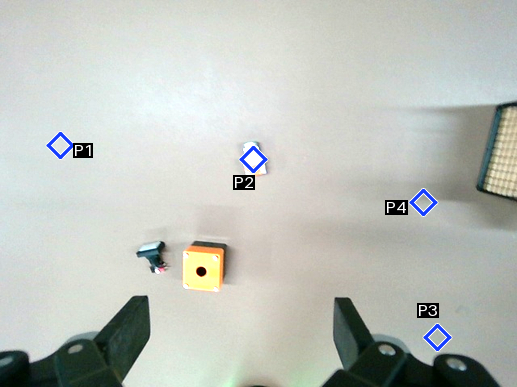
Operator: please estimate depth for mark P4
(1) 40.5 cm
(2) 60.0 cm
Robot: (2)
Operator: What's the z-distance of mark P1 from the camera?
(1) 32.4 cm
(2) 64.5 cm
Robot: (2)
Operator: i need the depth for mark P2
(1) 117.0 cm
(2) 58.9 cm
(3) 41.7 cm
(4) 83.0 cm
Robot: (2)
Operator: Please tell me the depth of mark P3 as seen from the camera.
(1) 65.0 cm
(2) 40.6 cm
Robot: (1)
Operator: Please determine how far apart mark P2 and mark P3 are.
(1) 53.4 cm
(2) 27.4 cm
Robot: (1)
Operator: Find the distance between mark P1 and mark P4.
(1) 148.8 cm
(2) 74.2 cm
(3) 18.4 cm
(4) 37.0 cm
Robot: (2)
